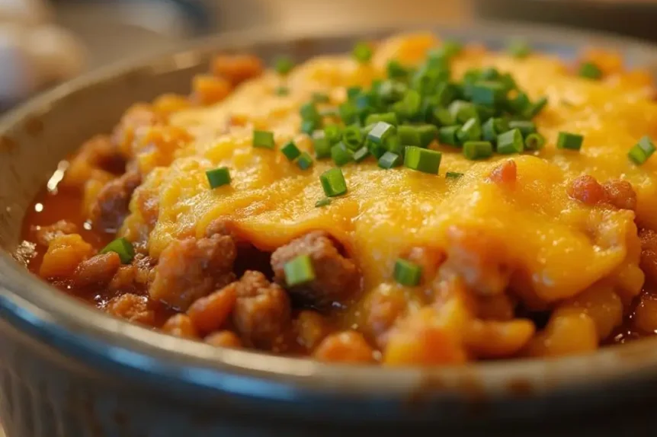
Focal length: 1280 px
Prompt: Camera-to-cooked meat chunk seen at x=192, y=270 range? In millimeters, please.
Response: ~251 mm

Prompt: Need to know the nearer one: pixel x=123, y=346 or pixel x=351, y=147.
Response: Pixel x=123, y=346

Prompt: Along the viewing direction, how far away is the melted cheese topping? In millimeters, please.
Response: ~256 mm

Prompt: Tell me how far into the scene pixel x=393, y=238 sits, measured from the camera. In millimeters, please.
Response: ~248 mm

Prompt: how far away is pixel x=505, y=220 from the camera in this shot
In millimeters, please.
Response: ~246 mm

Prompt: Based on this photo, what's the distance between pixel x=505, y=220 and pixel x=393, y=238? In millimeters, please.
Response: ~22 mm

